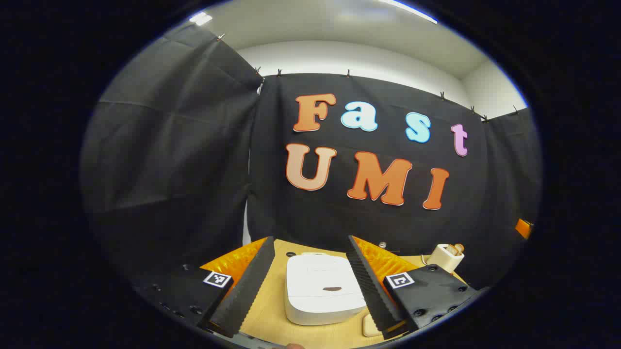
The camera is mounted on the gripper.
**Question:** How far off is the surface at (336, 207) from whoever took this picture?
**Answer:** approximately 91.8 cm

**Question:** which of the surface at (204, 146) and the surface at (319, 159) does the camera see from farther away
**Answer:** the surface at (319, 159)

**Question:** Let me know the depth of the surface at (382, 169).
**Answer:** approximately 83.5 cm

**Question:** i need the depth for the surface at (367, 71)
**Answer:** approximately 96.8 cm

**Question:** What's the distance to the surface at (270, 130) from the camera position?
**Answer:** approximately 102.9 cm

